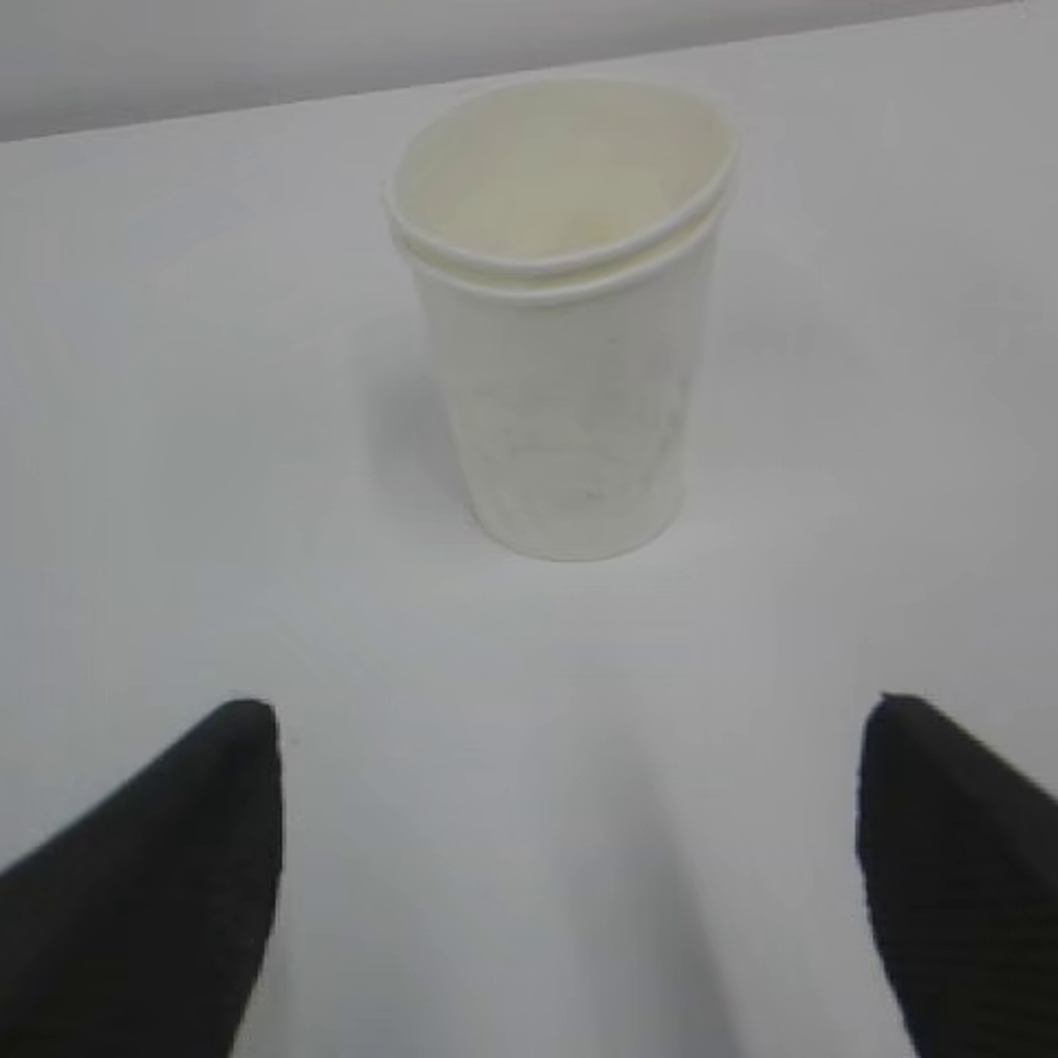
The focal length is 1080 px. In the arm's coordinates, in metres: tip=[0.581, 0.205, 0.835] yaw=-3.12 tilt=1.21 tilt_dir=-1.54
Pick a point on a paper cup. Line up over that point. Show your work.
Paper cup: at (563, 320)
Going straight down, the gripper lands: below the image
Gap right in the image ≈ -0.002 m
Gap up in the image ≈ 0.096 m
Image right, in the arm's axes = (cos(yaw), sin(yaw)) = (cos(-3.12), sin(-3.12)) = (-1.000, -0.022)
Image up, in the arm's axes = (-sin(yaw), cos(yaw)) = (0.022, -1.000)
Move = gap right · image right + gap up · image up = -0.002 · (-1.000, -0.022) + 0.096 · (0.022, -1.000) = (0.004, -0.096) m
Target = tip + move = (0.581, 0.205) + (0.004, -0.096) = (0.585, 0.109) m
Length of the move = √(0.004² + (-0.096)²) = 0.096 m
Lined up before the move (within 0.02 m)? 0.096 ≥ 0.02, so no
